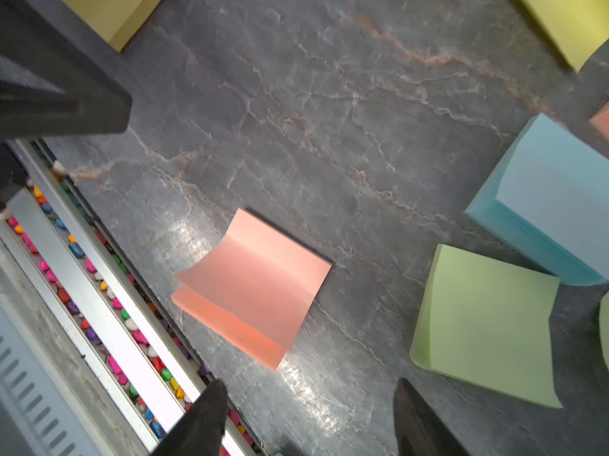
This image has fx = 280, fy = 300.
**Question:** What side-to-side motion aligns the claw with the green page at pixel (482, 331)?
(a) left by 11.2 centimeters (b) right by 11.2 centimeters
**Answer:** (b)

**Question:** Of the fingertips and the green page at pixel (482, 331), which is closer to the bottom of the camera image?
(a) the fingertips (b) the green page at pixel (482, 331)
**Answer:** (a)

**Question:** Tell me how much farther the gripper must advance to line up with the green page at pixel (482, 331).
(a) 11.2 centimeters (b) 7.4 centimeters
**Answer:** (b)

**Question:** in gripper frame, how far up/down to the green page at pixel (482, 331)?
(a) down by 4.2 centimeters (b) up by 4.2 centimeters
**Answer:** (a)

